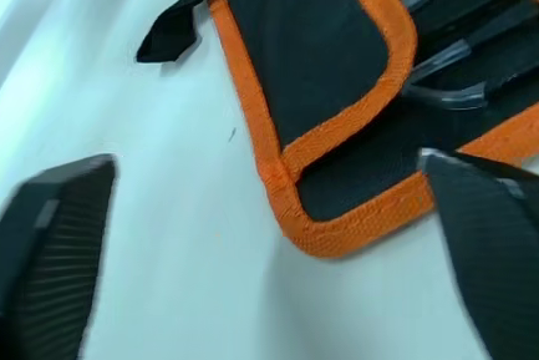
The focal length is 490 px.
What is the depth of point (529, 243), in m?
0.067
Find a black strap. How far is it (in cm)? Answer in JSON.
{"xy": [171, 36], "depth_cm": 23.4}
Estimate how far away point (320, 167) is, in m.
0.153
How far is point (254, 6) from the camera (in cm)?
20.8
